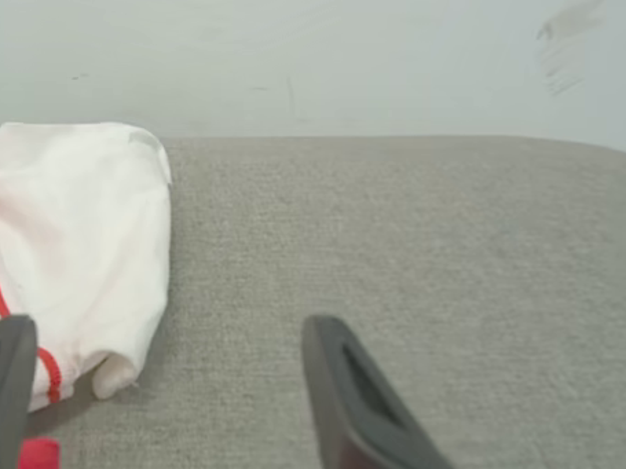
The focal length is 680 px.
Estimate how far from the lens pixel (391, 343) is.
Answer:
23.2 cm
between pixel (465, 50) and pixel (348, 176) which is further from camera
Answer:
pixel (465, 50)
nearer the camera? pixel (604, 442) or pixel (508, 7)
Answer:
pixel (604, 442)
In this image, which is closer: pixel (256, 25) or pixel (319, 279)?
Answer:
pixel (319, 279)
